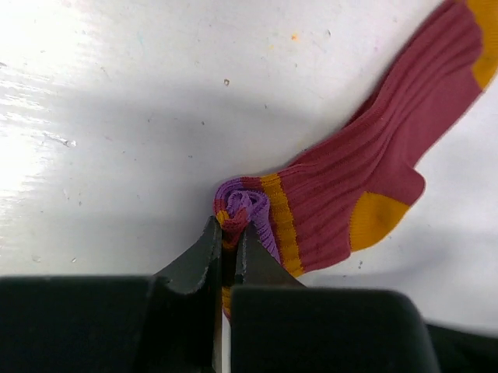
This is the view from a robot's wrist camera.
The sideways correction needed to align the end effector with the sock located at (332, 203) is 2 in right.
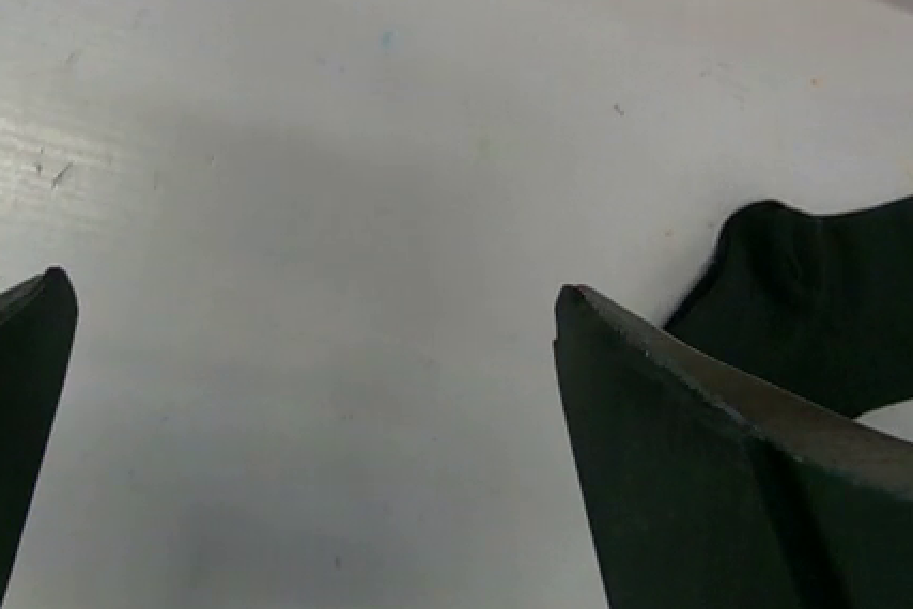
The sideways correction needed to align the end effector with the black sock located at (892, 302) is 10 in right.
